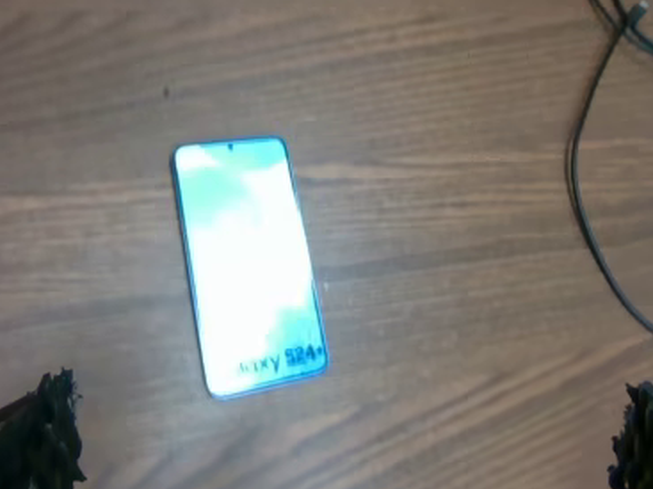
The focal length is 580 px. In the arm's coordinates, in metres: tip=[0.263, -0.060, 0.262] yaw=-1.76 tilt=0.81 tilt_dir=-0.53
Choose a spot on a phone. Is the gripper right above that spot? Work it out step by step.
Phone: pixel (266, 349)
Where the gripper would land: (203, 395)
Offset right in the image ≈ 0.034 m
Offset up in the image ≈ 0.028 m
Image right, in the arm's axes = (cos(yaw), sin(yaw)) = (cos(-1.76), sin(-1.76)) = (-0.188, -0.982)
Image up, in the arm's axes = (-sin(yaw), cos(yaw)) = (0.982, -0.188)
Move = offset right × image right + offset up × image up = 0.034 × (-0.188, -0.982) + 0.028 × (0.982, -0.188) = (0.021, -0.039) m
Goal = tip + move = (0.263, -0.060) + (0.021, -0.039) = (0.284, -0.099) m
Length of the move = √(0.021² + (-0.039)²) = 0.044 m
Lined up (within 0.02 m)? 0.044 ≥ 0.02, so no
